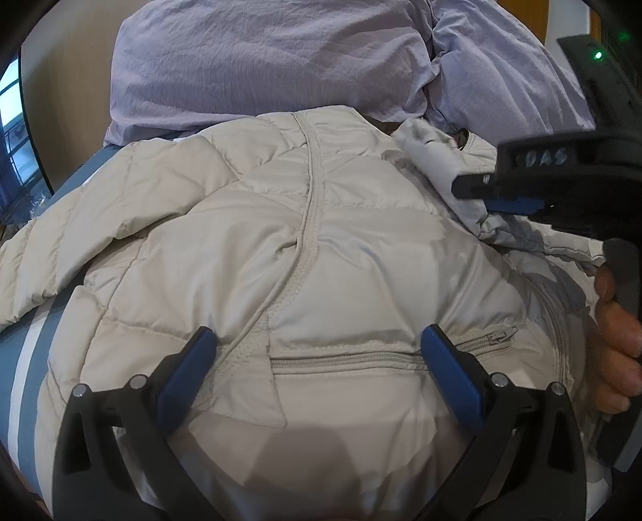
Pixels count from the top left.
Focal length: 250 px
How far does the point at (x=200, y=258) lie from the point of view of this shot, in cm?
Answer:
About 13.4 centimeters.
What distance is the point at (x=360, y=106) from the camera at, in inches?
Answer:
About 13.2 inches.
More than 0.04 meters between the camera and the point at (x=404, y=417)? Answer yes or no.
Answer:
Yes.
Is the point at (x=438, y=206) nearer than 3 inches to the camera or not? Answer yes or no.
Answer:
No.
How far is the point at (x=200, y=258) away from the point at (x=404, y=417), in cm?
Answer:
About 13.8 centimeters.
